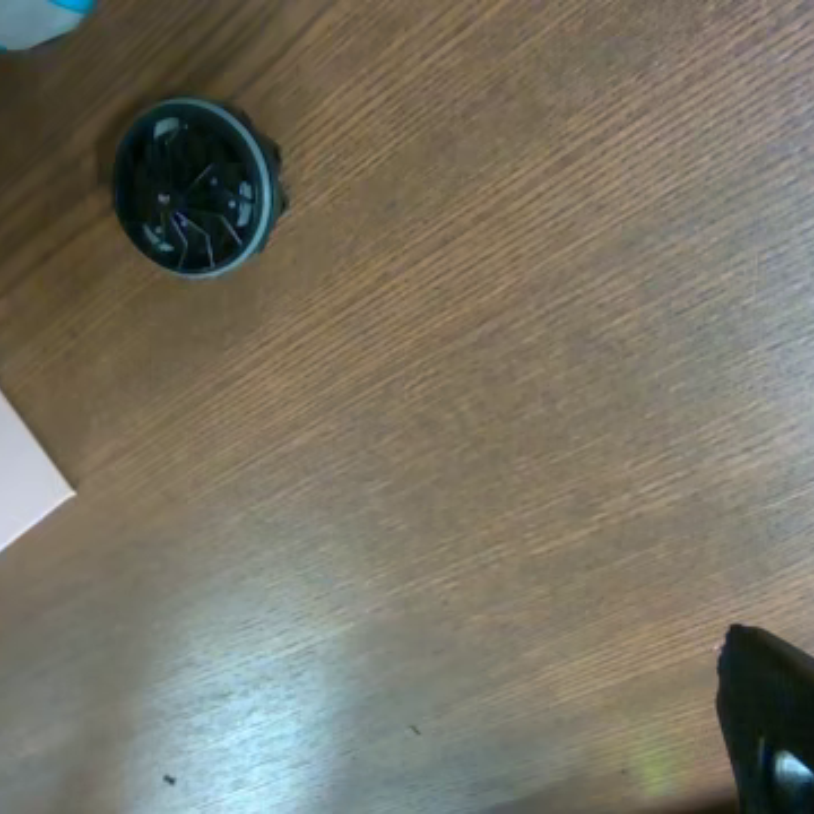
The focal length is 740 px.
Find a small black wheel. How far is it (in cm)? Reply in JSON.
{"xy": [200, 202], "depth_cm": 22.4}
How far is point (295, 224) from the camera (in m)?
0.242
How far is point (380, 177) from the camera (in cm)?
22.9
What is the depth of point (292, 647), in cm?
30.5
